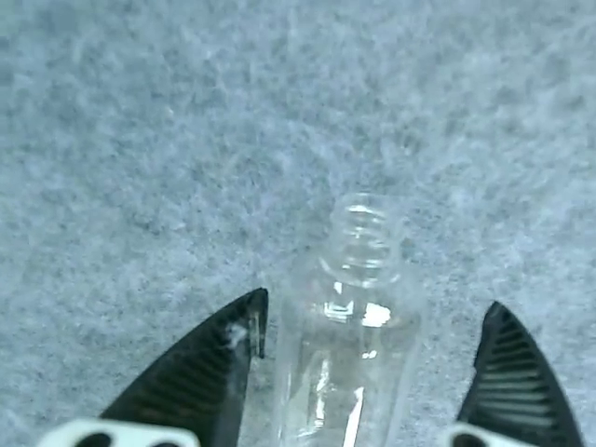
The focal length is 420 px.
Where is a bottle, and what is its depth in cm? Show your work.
Location: (352, 320)
Edges: (281, 316), (425, 330)
Size in the image = √((425 - 281)² + (330 - 316)²) = 145 px
True size ≈ 4.9 cm
Distance = focal length × true size / size in the image = 420 × 4.9 / 145 = 14.2 cm
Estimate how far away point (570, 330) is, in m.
0.140
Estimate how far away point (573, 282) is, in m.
0.133
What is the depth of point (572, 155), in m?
0.116
